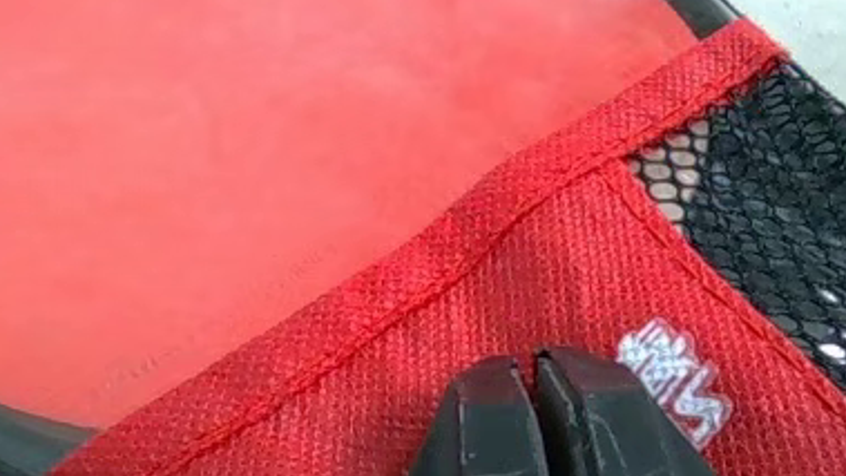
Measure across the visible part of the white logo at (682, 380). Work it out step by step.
Actual span ≈ 1.5 cm
Opposite edges: (638, 331), (722, 424)
Apparent span = √((722 − 638)² + (424 − 331)²) = 125 px
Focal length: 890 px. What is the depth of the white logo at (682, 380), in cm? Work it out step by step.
Distance = focal length × actual span ÷ apparent span = 890 × 1.5 ÷ 125 = 10.7 cm
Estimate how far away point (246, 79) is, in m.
0.144
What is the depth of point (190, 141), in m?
0.134
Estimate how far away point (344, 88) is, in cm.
14.4
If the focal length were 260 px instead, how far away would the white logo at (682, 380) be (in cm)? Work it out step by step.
Distance = focal length × actual span ÷ apparent span = 260 × 1.5 ÷ 125 = 3.1 cm
